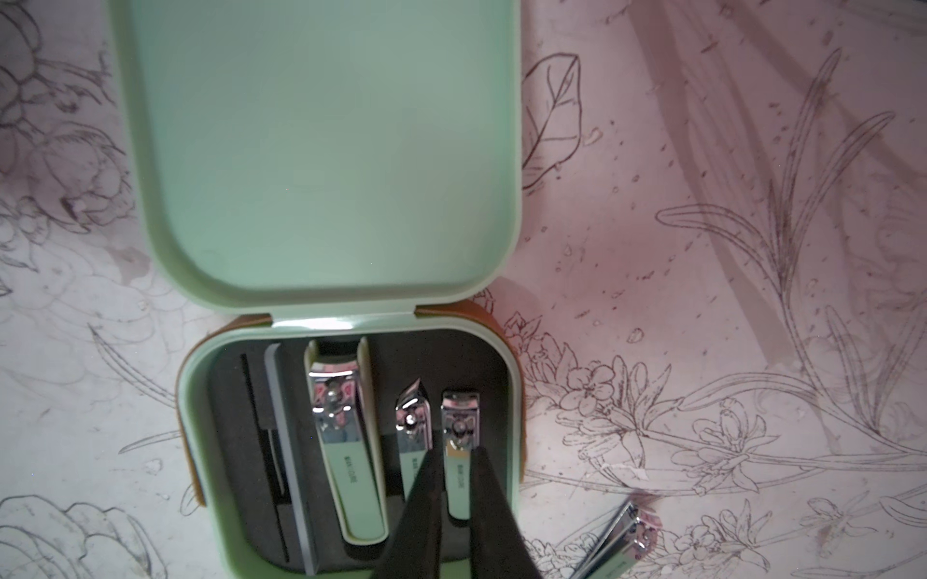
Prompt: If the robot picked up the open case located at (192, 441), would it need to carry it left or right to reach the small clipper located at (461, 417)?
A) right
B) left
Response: A

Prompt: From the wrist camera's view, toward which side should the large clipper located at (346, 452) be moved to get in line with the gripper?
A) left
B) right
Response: B

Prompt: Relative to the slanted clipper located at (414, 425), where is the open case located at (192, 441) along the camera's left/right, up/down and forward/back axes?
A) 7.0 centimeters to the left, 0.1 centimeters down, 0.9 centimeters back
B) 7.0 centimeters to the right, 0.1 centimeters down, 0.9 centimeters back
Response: A

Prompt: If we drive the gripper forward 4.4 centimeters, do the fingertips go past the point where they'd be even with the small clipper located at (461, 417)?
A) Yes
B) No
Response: A

